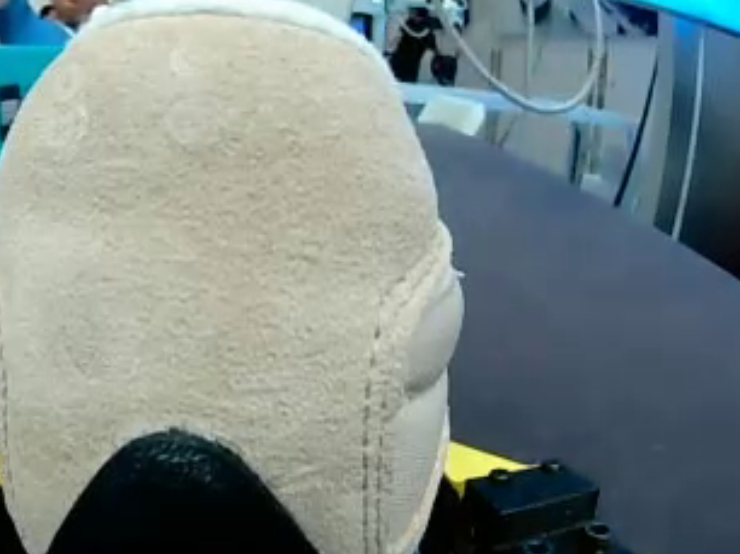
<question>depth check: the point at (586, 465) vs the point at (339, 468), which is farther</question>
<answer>the point at (586, 465)</answer>
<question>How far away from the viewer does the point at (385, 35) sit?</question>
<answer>117.5 inches</answer>
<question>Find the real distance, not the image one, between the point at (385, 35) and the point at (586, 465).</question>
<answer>127.1 inches</answer>
